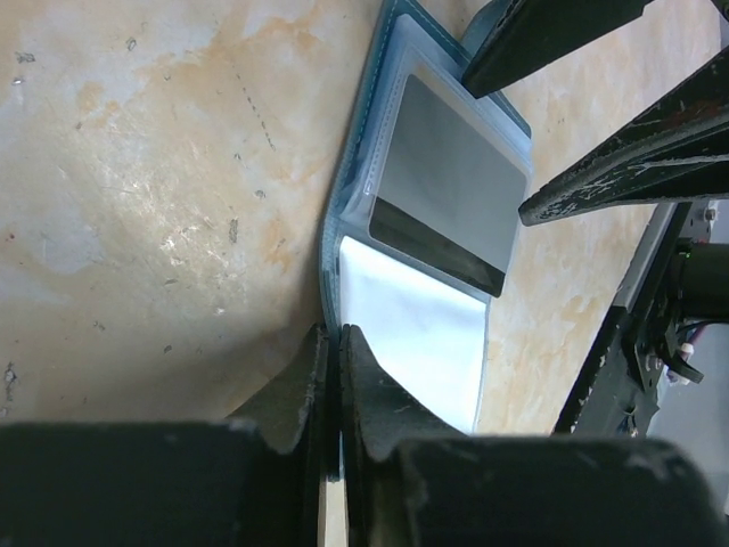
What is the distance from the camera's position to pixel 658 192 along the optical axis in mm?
155

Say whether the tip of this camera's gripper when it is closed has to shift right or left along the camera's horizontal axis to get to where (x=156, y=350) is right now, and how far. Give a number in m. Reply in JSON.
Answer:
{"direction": "left", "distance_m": 0.042}

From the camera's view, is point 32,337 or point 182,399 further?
point 182,399

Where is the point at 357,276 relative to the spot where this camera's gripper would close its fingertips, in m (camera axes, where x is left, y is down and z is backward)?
(-0.007, -0.018, -0.004)

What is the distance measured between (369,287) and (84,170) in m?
0.087

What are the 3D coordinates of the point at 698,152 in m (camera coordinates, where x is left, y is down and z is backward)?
(-0.088, -0.032, -0.134)

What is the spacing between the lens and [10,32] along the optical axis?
91 mm

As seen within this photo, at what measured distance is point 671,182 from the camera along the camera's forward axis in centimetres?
15.4

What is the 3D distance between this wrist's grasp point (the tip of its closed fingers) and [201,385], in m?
0.042

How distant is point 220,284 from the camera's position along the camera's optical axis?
12.8cm

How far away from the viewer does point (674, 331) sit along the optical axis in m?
0.386

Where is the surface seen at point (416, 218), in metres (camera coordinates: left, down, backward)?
(-0.017, -0.019, -0.170)

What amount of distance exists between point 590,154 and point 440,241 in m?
0.058

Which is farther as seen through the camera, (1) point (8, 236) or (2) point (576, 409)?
(2) point (576, 409)

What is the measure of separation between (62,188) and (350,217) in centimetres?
7.9

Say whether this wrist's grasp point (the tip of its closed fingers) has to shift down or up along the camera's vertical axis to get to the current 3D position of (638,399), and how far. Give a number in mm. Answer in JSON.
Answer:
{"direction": "down", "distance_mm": 73}

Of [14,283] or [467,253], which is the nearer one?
[14,283]

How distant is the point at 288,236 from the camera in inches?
5.61

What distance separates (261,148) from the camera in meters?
0.134

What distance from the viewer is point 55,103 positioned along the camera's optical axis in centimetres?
9.7

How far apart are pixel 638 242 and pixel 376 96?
287mm

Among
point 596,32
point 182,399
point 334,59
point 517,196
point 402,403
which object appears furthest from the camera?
point 517,196

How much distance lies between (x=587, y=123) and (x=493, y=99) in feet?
0.362

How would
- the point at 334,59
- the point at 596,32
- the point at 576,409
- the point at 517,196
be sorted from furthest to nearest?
the point at 576,409 > the point at 517,196 > the point at 596,32 > the point at 334,59

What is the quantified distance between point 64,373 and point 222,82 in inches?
3.11

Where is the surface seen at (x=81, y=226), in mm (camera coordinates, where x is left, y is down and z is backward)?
(61, -10, -103)

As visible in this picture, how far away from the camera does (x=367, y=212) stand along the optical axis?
0.155 m
